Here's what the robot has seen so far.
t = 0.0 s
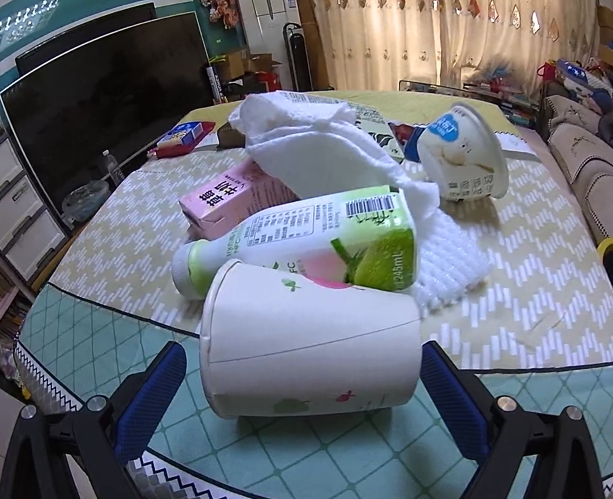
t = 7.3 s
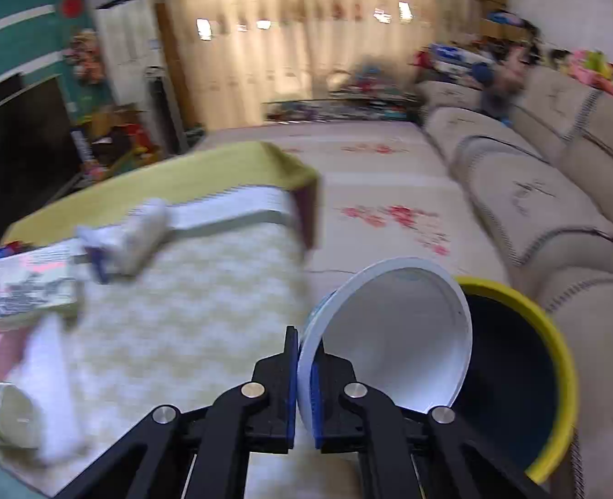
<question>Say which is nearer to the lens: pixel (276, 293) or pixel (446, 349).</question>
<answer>pixel (446, 349)</answer>
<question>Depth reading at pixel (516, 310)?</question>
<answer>approximately 24 cm</answer>
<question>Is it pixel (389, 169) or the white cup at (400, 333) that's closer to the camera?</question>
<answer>the white cup at (400, 333)</answer>
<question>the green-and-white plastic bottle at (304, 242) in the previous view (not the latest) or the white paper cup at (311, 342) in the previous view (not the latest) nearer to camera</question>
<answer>the white paper cup</answer>
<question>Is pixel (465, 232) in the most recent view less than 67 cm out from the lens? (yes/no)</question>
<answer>no</answer>
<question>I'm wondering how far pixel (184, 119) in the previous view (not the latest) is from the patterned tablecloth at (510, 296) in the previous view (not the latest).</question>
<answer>approximately 60 cm</answer>
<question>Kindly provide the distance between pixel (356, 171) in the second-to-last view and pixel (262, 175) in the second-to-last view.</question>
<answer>approximately 9 cm</answer>
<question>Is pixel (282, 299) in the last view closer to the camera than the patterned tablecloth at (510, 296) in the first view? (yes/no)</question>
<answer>no</answer>
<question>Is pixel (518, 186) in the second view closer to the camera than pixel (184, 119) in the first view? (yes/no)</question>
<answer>no</answer>
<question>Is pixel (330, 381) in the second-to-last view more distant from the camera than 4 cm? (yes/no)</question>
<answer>yes</answer>
